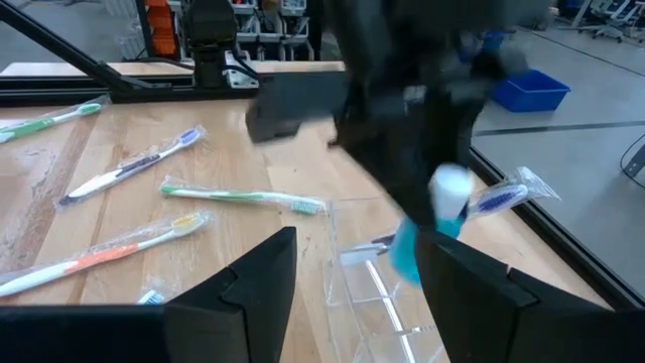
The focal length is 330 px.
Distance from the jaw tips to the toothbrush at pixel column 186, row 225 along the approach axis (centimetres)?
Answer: approx. 20.1 cm
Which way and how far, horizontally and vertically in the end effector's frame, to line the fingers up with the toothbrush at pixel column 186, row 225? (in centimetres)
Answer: 15.2 cm left and 10.3 cm down
